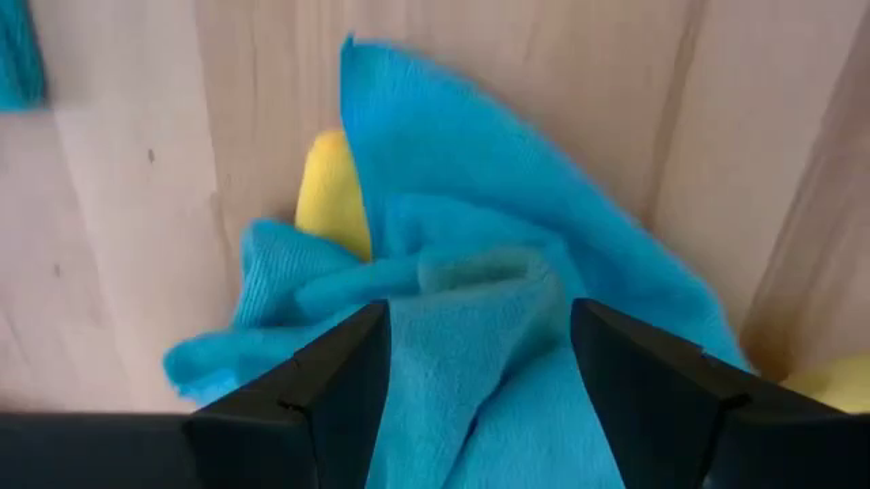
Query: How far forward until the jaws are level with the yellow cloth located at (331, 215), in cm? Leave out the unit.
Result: 7.9
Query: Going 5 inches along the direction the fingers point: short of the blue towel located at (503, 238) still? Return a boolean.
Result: False
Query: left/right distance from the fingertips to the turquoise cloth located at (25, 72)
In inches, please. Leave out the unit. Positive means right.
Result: -8.1
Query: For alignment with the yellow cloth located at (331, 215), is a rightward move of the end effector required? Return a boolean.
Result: False
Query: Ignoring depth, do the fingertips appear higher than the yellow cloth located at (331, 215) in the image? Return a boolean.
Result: False
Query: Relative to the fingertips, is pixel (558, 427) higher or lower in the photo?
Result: Lower
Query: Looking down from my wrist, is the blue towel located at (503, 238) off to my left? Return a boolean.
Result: False
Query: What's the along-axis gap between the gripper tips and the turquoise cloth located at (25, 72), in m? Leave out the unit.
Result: 0.125
